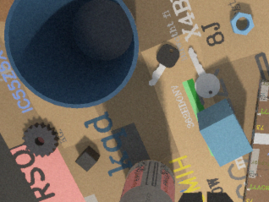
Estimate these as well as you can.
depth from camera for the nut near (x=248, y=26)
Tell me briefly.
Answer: Approximately 0.333 m.
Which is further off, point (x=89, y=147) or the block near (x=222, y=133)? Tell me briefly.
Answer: Point (x=89, y=147) is further away.
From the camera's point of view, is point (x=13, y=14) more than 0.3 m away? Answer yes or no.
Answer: no
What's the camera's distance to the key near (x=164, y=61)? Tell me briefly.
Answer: 0.356 m.
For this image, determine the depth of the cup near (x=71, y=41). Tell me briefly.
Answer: Roughly 0.353 m.
